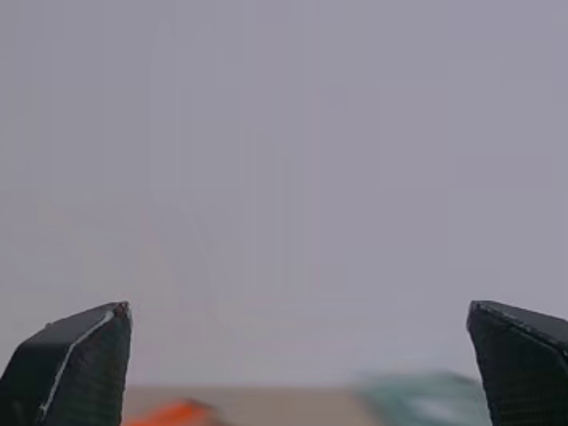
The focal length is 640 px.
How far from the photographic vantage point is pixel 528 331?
0.085 m

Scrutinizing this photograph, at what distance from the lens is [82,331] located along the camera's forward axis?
0.079 m

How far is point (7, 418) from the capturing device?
0.062 m

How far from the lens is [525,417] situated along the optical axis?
0.084m

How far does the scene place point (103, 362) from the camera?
8.5cm

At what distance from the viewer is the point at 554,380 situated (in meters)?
0.076

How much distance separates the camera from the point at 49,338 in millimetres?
77
